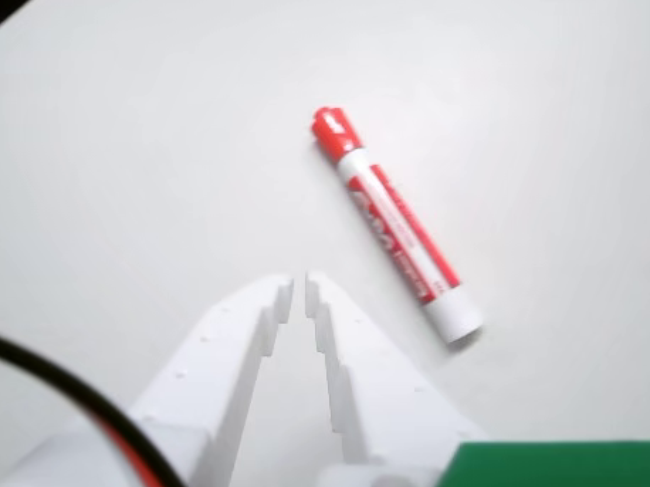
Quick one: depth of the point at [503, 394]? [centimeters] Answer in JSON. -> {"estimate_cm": 21.6}
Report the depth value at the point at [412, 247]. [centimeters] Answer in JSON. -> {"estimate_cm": 22.0}
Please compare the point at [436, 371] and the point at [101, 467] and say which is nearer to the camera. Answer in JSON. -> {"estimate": "point at [101, 467]"}
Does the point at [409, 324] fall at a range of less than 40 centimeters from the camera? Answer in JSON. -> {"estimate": true}
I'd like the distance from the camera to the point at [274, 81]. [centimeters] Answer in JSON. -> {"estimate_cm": 26.3}
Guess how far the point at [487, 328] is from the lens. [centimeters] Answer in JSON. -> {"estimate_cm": 22.2}
